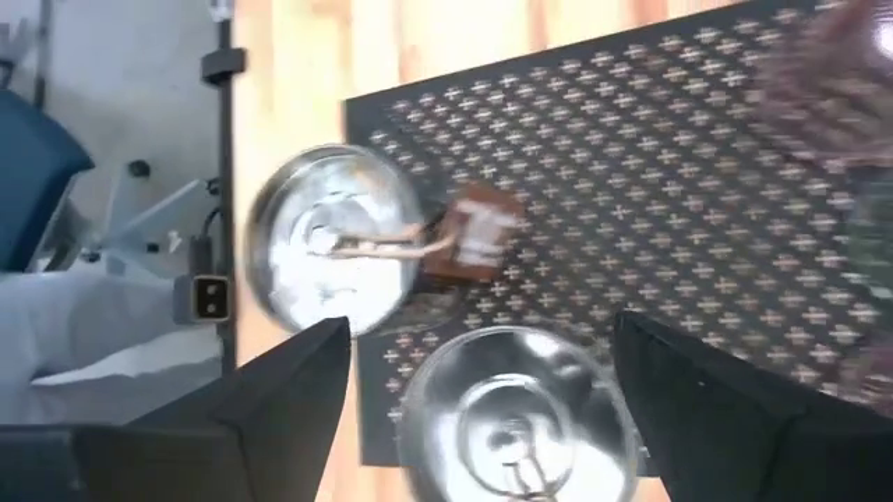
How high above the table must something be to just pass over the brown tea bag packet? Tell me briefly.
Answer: It reaches 223mm.
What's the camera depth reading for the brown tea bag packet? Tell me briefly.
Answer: That's 172mm.
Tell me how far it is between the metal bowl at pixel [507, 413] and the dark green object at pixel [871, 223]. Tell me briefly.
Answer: Approximately 175mm.
